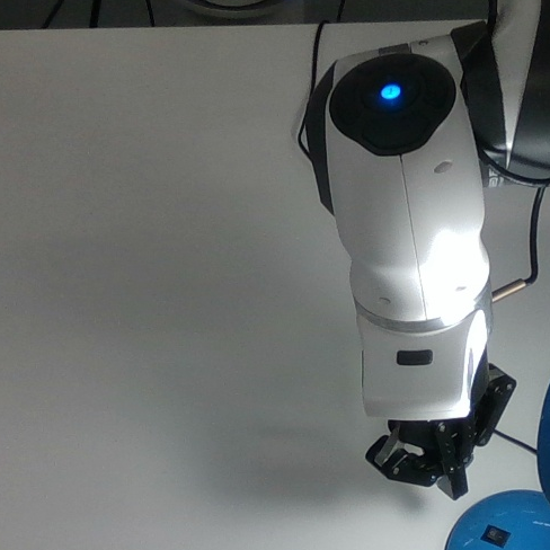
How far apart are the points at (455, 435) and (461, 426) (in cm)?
1.9
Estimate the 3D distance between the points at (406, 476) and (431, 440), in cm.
3.2
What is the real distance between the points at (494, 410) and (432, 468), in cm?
6.3
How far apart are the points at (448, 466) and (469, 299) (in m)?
0.186
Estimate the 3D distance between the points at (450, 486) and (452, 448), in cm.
5.7
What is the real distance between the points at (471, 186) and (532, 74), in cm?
9.1
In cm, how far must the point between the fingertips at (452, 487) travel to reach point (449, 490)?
1.5
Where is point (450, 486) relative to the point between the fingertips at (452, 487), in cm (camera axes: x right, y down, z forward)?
-0.4, -0.3, -1.8
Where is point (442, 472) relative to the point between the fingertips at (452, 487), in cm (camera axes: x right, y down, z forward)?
-1.3, -1.5, -4.1
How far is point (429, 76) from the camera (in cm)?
53.7
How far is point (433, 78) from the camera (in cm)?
53.6
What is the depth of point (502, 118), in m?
0.602
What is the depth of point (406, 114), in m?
0.525
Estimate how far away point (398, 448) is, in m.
0.717
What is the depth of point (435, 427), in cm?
70.8
